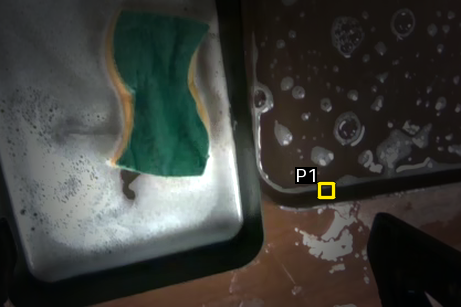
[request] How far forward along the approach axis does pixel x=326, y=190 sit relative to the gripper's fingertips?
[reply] 0.184 m.
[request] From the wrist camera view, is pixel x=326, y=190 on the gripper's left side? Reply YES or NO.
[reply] NO.
